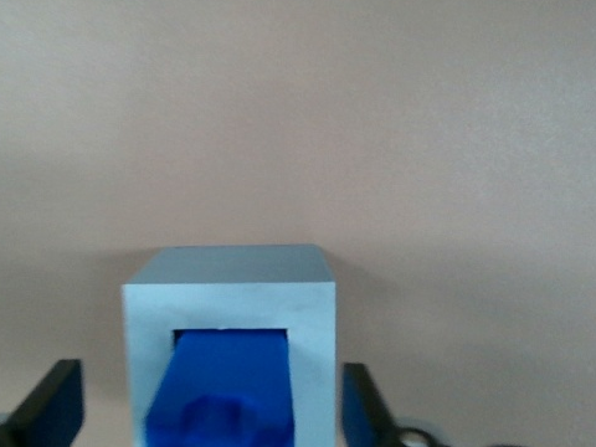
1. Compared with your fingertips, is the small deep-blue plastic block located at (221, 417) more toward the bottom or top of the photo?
bottom
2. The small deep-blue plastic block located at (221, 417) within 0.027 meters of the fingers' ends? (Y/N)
Y
